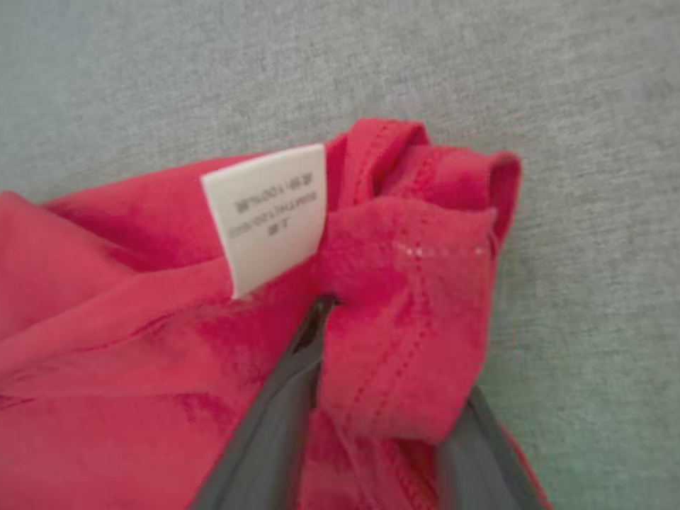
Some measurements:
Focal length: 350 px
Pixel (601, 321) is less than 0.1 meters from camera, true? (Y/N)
Y
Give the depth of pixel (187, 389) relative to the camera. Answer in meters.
0.105
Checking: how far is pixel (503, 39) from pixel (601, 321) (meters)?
0.075
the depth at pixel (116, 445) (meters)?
0.122
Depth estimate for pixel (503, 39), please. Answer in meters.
0.087
